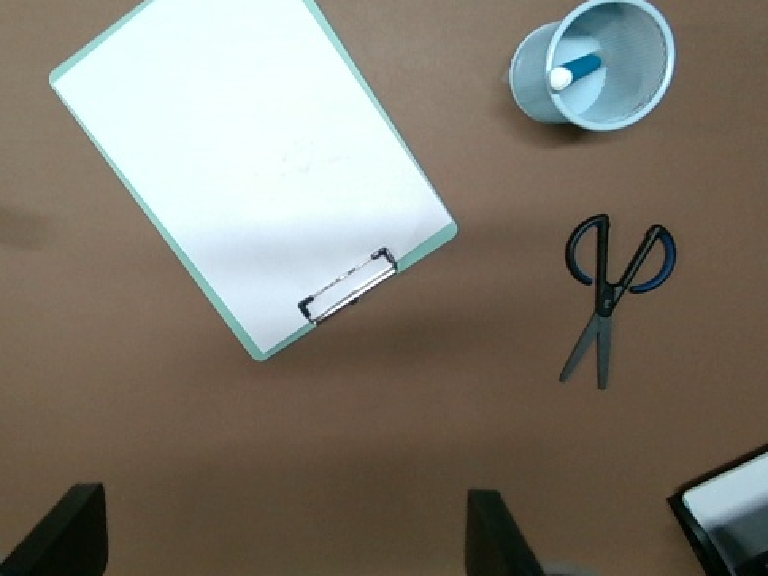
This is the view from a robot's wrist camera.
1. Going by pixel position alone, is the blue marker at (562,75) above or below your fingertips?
In the picture, the blue marker at (562,75) is above the fingertips.
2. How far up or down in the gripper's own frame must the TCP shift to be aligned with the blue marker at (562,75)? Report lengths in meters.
The gripper should go 0.167 meters up.
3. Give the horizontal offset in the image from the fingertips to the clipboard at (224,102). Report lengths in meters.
0.077 meters left, roughly.
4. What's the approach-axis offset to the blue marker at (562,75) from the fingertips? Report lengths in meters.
About 0.261 meters along the axis.
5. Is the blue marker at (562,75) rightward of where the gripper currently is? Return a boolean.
True
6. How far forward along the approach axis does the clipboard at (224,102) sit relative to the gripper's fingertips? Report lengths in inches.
About 15.0 inches along the axis.
